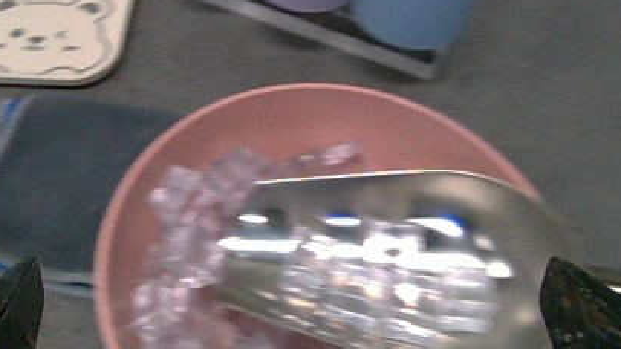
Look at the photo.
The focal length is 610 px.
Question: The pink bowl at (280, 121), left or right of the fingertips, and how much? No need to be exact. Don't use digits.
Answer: Two centimetres right.

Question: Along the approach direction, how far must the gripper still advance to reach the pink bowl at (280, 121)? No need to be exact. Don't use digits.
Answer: Twenty-one centimetres.

